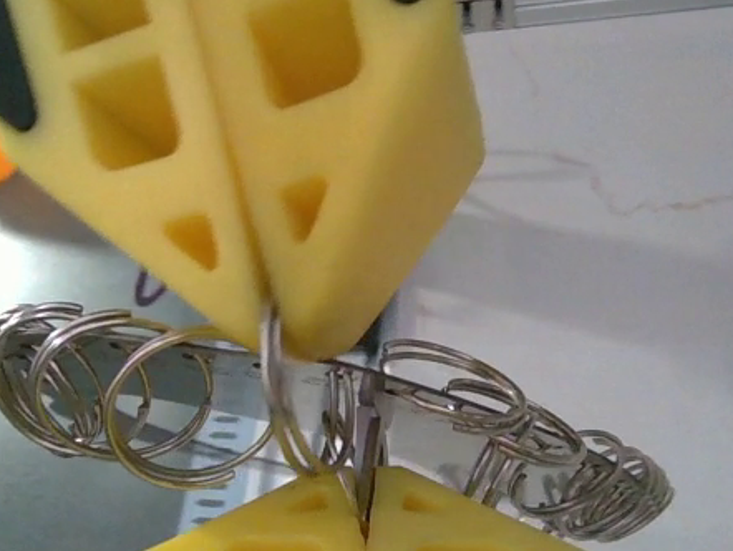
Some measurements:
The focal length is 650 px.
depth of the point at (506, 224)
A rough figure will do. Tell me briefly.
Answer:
About 0.47 m.
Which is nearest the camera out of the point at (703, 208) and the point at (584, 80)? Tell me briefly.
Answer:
The point at (703, 208), by the look of it.
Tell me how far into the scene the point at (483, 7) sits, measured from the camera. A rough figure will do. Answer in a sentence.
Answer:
That's 0.62 m.
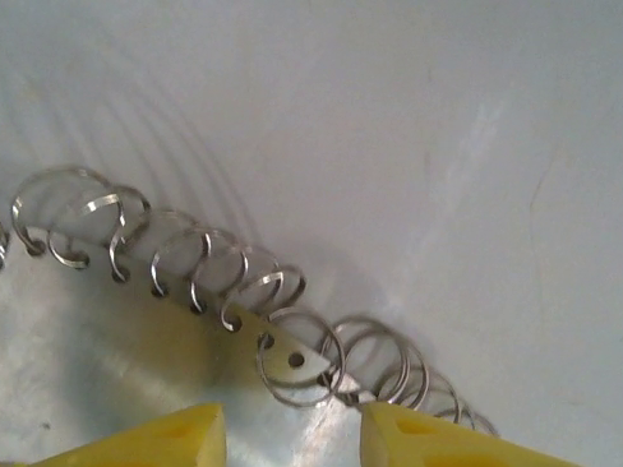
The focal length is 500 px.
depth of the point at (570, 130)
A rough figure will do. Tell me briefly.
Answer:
About 0.15 m.
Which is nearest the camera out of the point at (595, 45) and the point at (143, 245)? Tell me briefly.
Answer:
The point at (143, 245), by the look of it.
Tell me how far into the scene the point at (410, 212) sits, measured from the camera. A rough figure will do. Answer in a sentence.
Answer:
That's 0.14 m.
